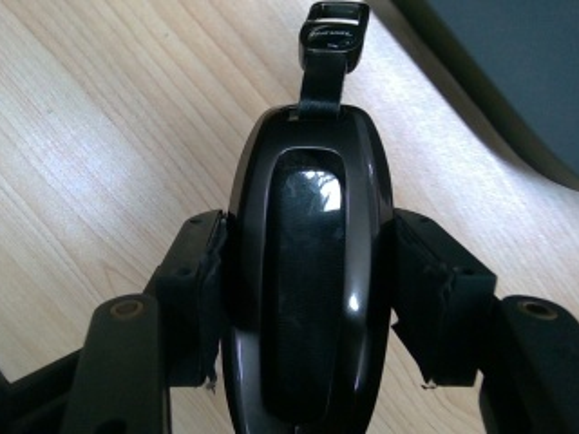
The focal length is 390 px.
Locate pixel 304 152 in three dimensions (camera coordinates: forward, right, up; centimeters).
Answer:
(8.9, 0.3, 1.4)

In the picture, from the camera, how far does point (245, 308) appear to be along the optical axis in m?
0.087

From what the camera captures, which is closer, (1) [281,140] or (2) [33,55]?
(1) [281,140]

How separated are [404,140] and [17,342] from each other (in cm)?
24.2

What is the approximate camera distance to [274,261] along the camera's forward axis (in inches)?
3.41

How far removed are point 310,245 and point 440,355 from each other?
0.108 feet

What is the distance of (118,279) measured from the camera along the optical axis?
20.8 cm

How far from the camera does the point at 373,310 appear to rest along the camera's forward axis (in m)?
0.086

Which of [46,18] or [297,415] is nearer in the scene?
[297,415]

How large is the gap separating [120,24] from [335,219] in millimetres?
161

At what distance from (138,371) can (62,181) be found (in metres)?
0.180

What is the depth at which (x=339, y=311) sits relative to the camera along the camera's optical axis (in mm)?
85

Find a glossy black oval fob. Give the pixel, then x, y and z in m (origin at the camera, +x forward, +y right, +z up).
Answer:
[304,217], at (0.087, 0.003, 0.000)

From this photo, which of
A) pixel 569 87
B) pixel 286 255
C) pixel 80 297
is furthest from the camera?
pixel 80 297

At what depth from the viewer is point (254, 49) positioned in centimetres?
18.2

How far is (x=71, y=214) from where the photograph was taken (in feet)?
0.665

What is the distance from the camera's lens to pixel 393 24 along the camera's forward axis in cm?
17.6

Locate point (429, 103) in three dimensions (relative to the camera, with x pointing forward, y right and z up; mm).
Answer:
(182, 64, 52)
